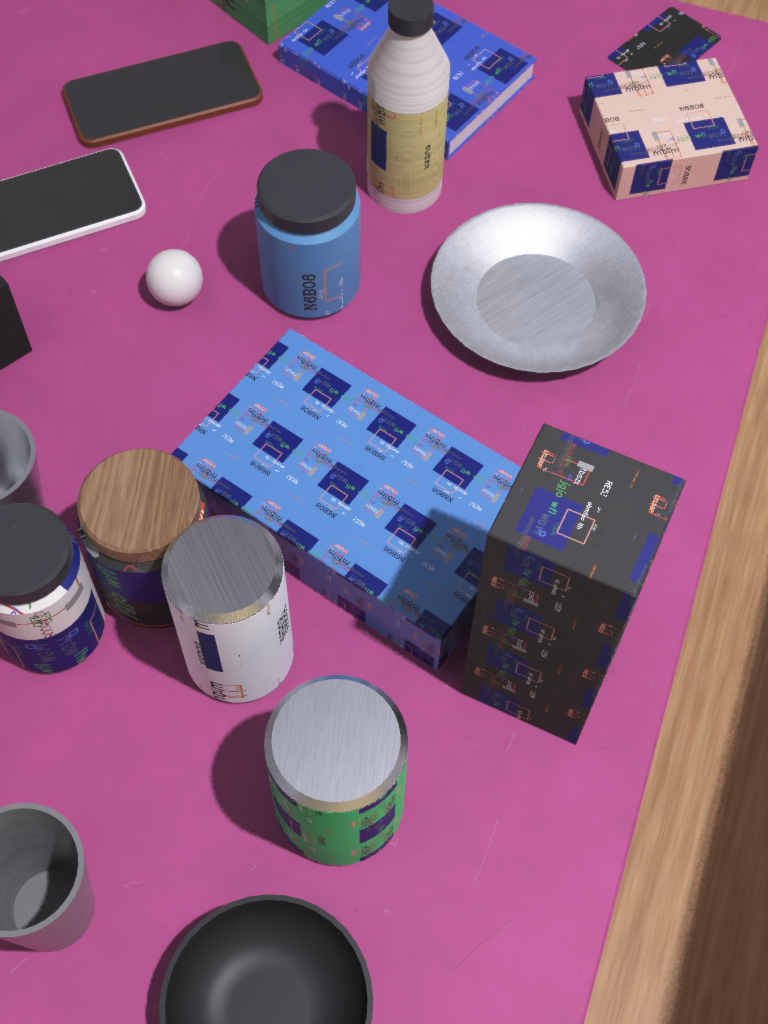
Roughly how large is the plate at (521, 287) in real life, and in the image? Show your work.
Physical span ≈ 15.1 cm
Edge pixels: (431, 287), (645, 287)
Span in the image = 645 − 431 = 214 px
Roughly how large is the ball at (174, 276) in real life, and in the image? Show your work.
Physical span ≈ 3.9 cm
Edge pixels: (174, 249), (174, 305)
Span in the image = 305 − 249 = 56 px
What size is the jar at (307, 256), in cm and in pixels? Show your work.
Physical span ≈ 11.6 cm
Edge pixels: (305, 149), (309, 317)
Span in the image = √((309 − 305)² + (317 − 149)²) = 168 px
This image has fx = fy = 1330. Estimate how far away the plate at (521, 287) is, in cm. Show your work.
Distance from the camera = focal length × physical span / span in the image = 1330 × 15.1 / 214 = 93.8 cm
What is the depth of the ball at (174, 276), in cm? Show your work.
Distance from the camera = focal length × physical span / span in the image = 1330 × 3.9 / 56 = 92.6 cm
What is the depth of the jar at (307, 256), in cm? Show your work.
Distance from the camera = focal length × physical span / span in the image = 1330 × 11.6 / 168 = 91.8 cm
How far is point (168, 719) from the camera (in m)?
0.800
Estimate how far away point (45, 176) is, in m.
1.002
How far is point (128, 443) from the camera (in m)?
0.896
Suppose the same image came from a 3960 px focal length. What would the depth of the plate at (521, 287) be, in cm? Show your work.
Distance from the camera = focal length × physical span / span in the image = 3960 × 15.1 / 214 = 279.4 cm
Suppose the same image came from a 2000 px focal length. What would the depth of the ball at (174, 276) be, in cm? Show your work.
Distance from the camera = focal length × physical span / span in the image = 2000 × 3.9 / 56 = 139.3 cm
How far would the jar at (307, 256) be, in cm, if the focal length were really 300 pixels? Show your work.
Distance from the camera = focal length × physical span / span in the image = 300 × 11.6 / 168 = 20.7 cm
